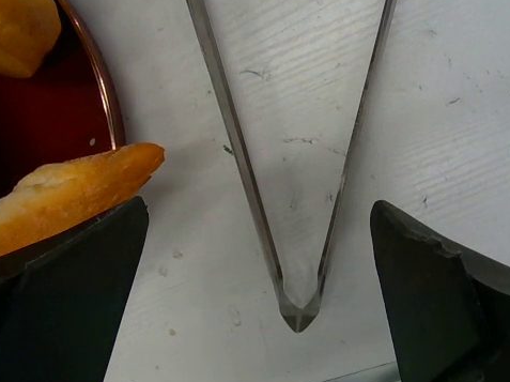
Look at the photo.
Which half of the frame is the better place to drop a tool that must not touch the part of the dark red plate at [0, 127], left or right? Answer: Right.
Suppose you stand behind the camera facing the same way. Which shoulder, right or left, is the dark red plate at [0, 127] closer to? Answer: Left.
